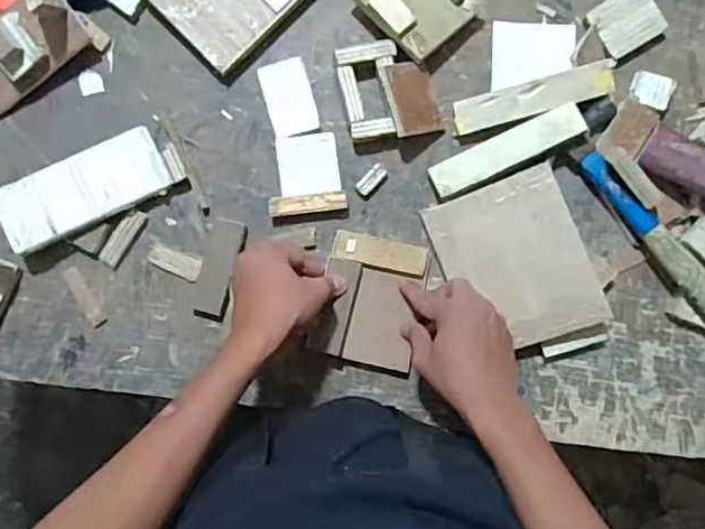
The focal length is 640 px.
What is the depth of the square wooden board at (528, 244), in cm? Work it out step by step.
Endpoints: (485, 186), (547, 343)
Physical size ≈ 16.5 cm
Apparent size = √((547 - 485)² + (343 - 186)²) = 169 px
Distance from the camera = focal length · physical size / apparent size = 640 · 16.5 / 169 = 62.5 cm
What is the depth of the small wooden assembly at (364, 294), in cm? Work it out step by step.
Endpoints: (385, 238), (357, 365)
Physical size ≈ 12.9 cm
Apparent size = √((385 - 357)² + (365 - 238)²) = 130 px
Distance from the camera = focal length · physical size / apparent size = 640 · 12.9 / 130 = 63.5 cm
